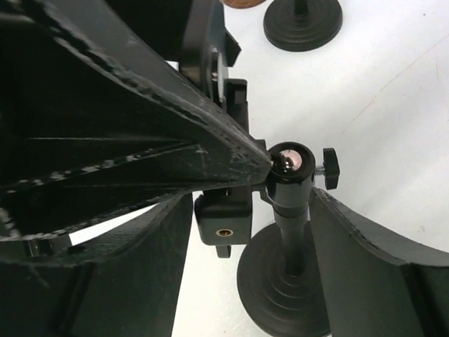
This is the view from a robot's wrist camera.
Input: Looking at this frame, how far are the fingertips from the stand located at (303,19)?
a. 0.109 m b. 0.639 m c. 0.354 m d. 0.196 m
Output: c
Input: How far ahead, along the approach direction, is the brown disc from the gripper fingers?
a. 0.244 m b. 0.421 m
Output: b
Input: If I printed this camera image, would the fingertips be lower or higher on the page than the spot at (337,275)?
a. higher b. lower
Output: a
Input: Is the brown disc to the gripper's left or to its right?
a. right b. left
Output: b
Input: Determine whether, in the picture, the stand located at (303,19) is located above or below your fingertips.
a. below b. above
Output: b
